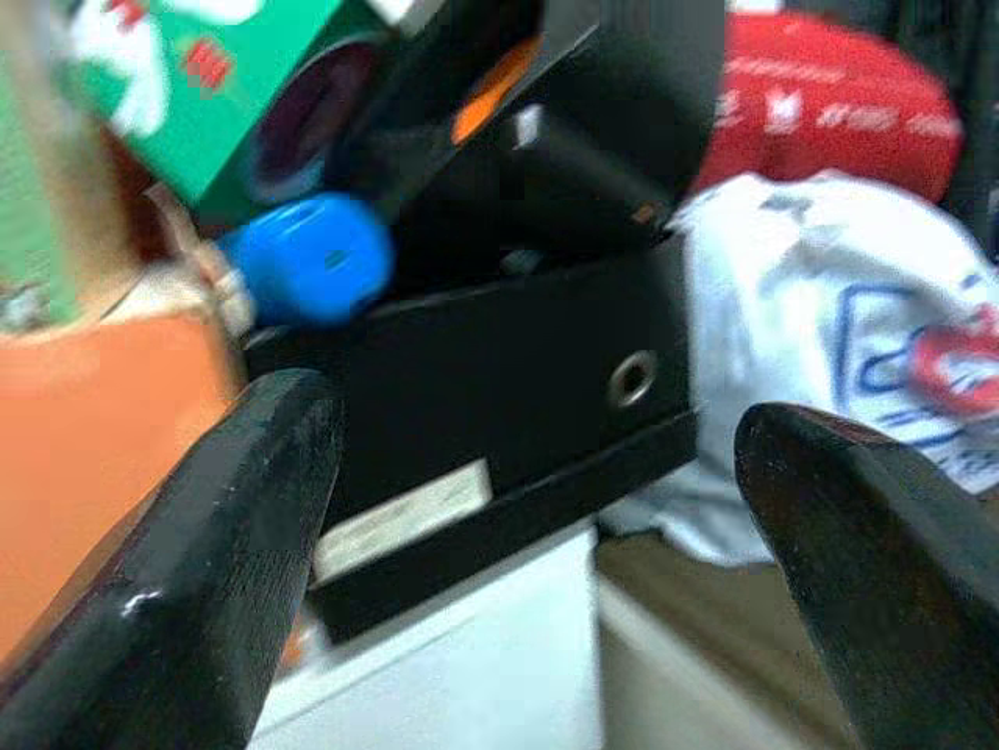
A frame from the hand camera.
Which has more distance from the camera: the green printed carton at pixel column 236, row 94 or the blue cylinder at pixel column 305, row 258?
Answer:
green printed carton
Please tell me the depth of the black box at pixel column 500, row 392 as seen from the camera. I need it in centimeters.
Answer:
26.0
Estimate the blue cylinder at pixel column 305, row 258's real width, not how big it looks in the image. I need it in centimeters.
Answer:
4.7
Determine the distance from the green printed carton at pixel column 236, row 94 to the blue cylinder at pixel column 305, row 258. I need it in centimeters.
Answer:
13.1
